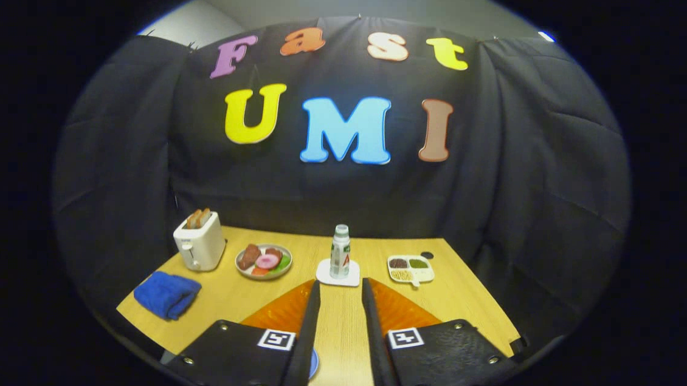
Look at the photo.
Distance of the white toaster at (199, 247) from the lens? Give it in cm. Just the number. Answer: 45.9
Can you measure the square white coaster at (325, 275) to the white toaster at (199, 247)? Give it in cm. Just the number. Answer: 40.5
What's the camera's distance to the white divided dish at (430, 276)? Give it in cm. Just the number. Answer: 54.6
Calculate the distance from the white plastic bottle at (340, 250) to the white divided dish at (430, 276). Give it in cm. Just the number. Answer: 31.6
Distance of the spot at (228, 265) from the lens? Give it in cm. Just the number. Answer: 55.3
